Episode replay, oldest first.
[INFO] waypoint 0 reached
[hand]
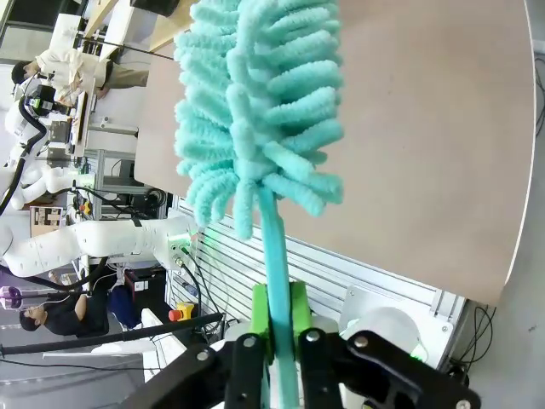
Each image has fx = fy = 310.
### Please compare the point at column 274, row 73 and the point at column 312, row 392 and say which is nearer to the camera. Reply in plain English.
Between the point at column 274, row 73 and the point at column 312, row 392, the one closer to the camera is the point at column 312, row 392.

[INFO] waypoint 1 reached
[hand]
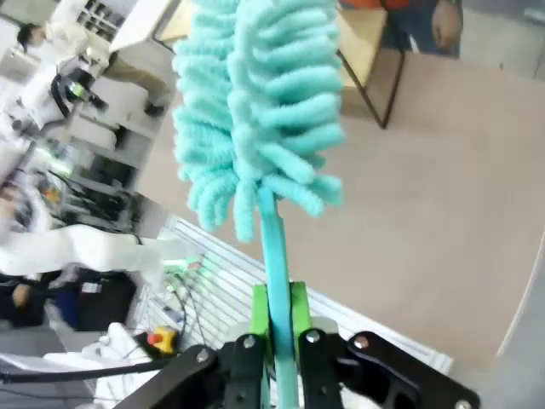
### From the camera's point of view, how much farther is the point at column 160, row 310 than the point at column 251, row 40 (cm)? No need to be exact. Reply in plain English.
How much farther the point at column 160, row 310 is than the point at column 251, row 40 from the camera: 90cm.

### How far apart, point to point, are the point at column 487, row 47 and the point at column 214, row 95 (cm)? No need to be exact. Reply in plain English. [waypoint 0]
The point at column 487, row 47 and the point at column 214, row 95 sit about 39cm from each other.

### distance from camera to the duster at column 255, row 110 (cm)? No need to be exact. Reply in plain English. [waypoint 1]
The duster at column 255, row 110 lies at roughly 11cm from the camera.

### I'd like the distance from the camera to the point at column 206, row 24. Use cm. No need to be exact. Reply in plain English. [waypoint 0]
Measured from the camera, the point at column 206, row 24 is 11cm away.

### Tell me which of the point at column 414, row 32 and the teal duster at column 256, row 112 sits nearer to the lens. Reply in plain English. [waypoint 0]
Of the point at column 414, row 32 and the teal duster at column 256, row 112, the shallower in depth is the teal duster at column 256, row 112.

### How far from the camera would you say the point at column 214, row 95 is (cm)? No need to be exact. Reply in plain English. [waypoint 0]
The distance from the camera to the point at column 214, row 95 is 11cm.

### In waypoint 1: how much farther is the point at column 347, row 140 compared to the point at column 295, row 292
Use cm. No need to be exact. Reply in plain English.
The extra depth of the point at column 347, row 140 over the point at column 295, row 292 is 53cm.

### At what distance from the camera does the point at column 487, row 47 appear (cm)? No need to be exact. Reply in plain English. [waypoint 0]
The camera is separated from the point at column 487, row 47 by 28cm.

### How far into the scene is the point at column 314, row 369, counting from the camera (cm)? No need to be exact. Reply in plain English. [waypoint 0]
Relative to the camera, the point at column 314, row 369 sits at a depth of 8cm.

